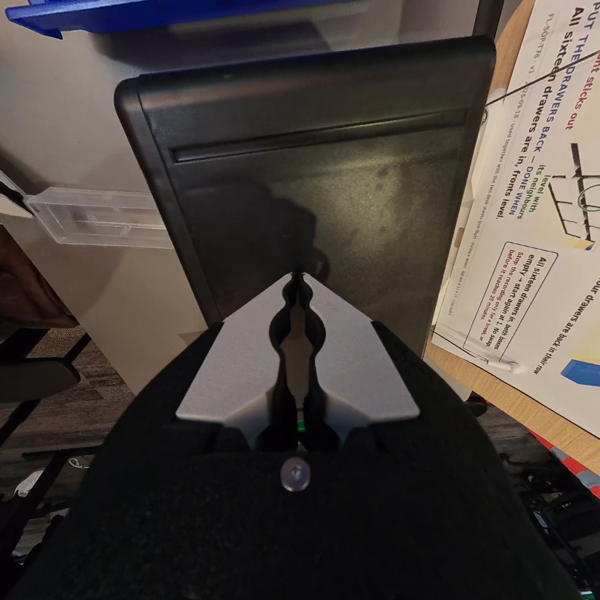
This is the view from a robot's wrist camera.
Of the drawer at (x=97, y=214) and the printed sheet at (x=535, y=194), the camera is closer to the printed sheet.
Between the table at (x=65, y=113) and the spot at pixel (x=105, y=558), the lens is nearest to the spot at pixel (x=105, y=558).
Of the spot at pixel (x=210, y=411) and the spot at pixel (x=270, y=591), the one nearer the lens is the spot at pixel (x=270, y=591).
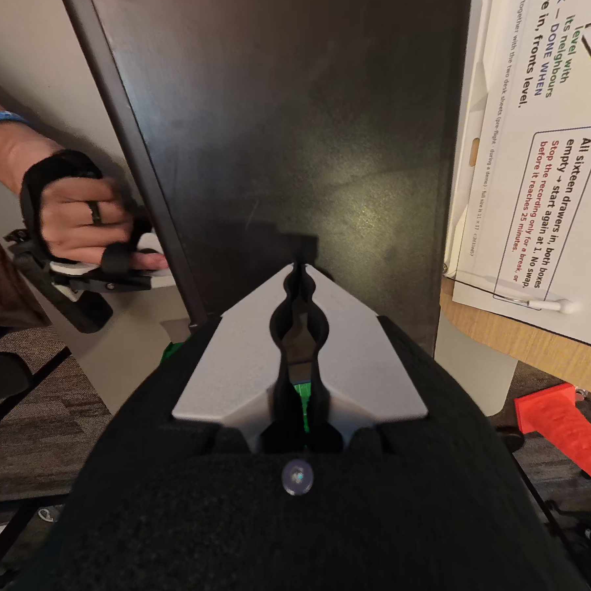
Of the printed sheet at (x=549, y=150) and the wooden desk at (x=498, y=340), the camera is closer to the printed sheet.
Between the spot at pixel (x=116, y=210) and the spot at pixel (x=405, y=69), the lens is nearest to the spot at pixel (x=405, y=69).
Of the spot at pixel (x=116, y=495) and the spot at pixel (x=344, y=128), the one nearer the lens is the spot at pixel (x=116, y=495).
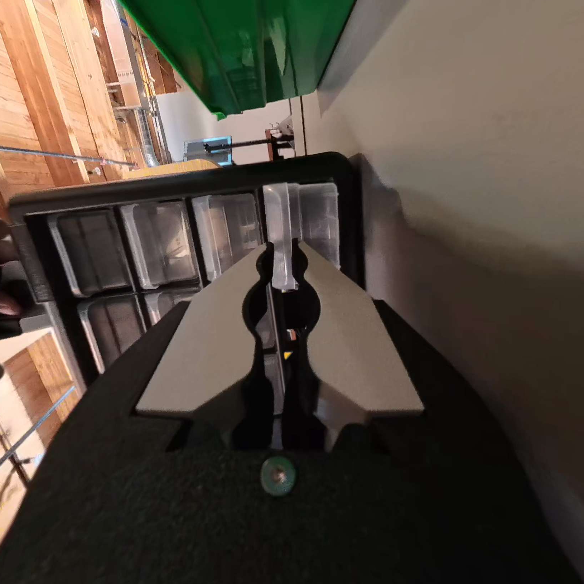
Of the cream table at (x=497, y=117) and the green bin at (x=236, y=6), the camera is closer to the cream table.
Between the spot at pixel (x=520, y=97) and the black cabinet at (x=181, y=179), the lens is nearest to the spot at pixel (x=520, y=97).
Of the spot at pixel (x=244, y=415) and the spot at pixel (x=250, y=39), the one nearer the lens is the spot at pixel (x=244, y=415).
